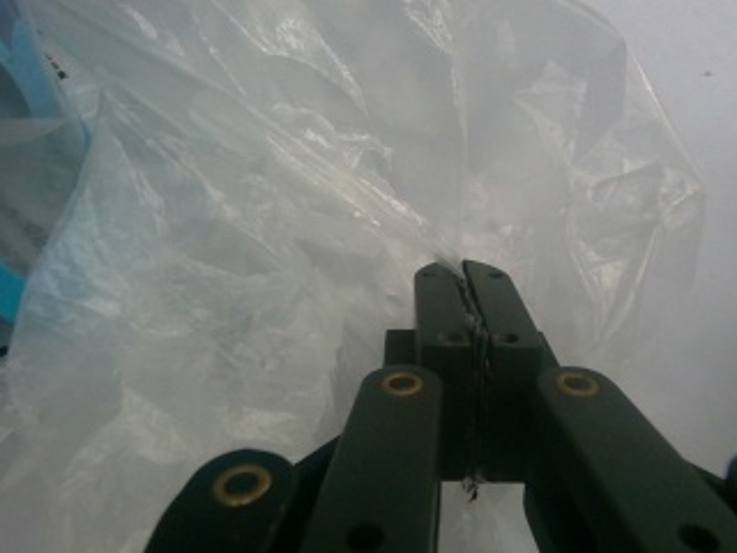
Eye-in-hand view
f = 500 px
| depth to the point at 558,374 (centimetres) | 7.2 |
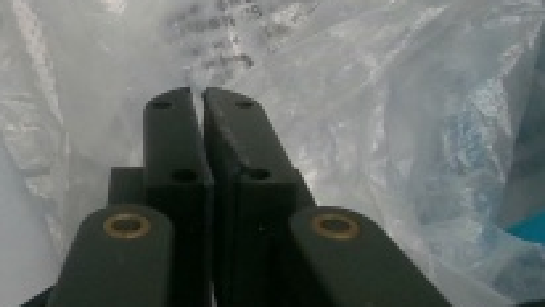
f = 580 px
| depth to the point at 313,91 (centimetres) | 10.7 |
